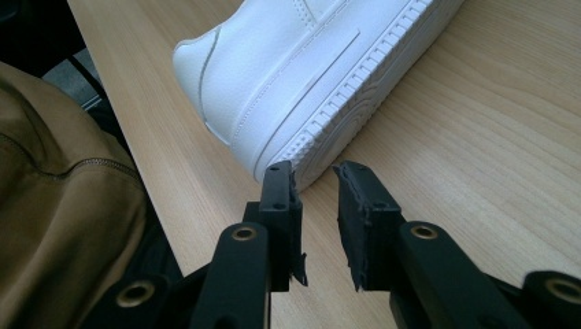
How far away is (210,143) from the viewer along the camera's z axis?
24.0cm

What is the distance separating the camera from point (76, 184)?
0.266 meters

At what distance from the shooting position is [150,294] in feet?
0.181

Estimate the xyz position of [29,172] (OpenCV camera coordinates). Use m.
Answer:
(-0.243, 0.007, 0.276)

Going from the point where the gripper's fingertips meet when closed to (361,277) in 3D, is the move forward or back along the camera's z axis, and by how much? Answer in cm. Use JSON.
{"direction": "back", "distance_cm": 3.6}

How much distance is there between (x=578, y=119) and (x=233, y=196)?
214mm

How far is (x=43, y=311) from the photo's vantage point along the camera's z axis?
22.2cm

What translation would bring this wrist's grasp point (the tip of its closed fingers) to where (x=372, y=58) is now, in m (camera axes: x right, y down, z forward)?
(0.026, -0.052, 0.015)

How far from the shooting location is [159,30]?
34.2 cm

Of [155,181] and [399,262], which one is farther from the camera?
[155,181]

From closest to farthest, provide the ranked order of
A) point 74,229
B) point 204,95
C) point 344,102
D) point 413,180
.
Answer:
point 344,102
point 204,95
point 413,180
point 74,229

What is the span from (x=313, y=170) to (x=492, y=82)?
0.138 m

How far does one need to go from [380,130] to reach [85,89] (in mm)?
1655

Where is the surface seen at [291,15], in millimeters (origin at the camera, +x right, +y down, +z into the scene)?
(1, -68, 136)

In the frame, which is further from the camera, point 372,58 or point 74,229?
point 74,229

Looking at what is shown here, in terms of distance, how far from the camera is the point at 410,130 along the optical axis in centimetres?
19.6

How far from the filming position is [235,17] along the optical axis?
14.7 cm

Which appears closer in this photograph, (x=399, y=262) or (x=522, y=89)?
(x=399, y=262)

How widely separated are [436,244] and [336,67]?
0.089 metres

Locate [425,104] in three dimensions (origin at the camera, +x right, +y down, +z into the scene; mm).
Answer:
(92, -41, 202)

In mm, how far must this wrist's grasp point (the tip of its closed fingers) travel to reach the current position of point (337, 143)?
58

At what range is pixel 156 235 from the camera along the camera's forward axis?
0.286 meters

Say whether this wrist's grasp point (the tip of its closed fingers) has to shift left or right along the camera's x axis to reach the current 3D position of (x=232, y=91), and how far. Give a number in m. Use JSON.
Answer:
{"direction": "left", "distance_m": 0.036}

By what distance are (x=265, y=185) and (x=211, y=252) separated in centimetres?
12.8

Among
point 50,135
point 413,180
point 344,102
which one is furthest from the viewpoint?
point 50,135

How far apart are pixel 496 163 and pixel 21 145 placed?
0.395m

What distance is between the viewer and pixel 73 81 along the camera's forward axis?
1503 mm
